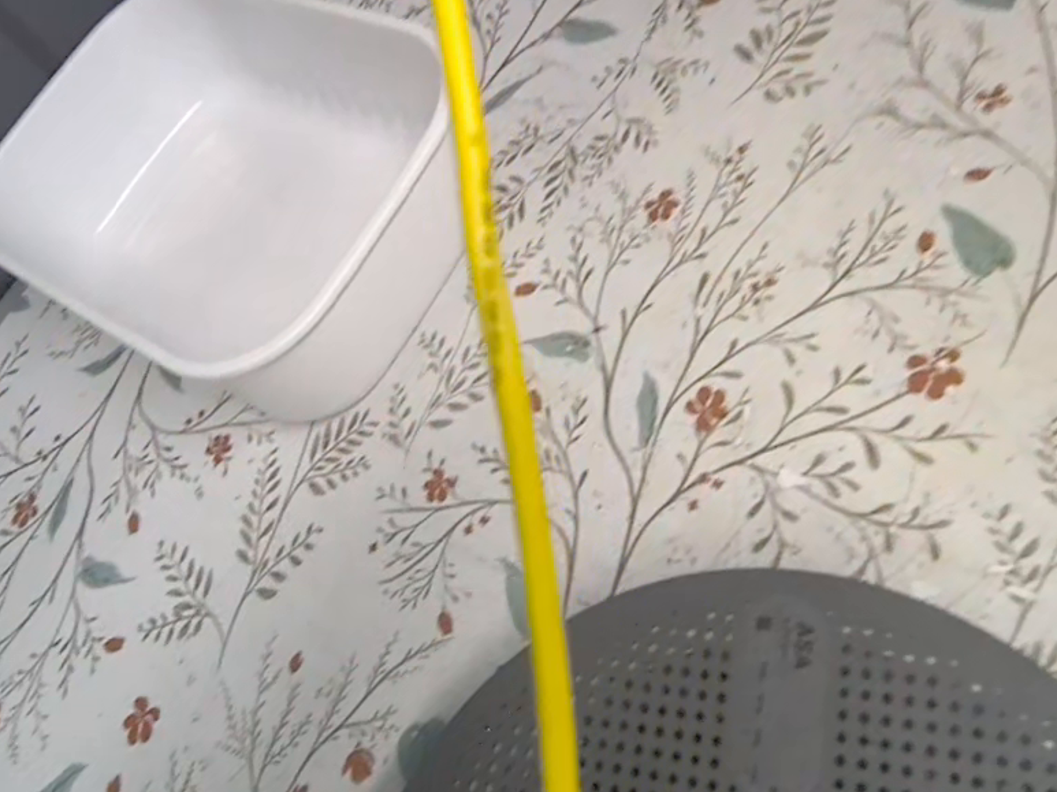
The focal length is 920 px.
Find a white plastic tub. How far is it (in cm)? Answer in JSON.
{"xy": [212, 189], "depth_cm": 48.1}
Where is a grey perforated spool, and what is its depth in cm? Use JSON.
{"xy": [841, 770], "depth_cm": 20.3}
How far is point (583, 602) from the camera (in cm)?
31.4
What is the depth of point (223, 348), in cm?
42.6
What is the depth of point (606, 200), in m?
0.39
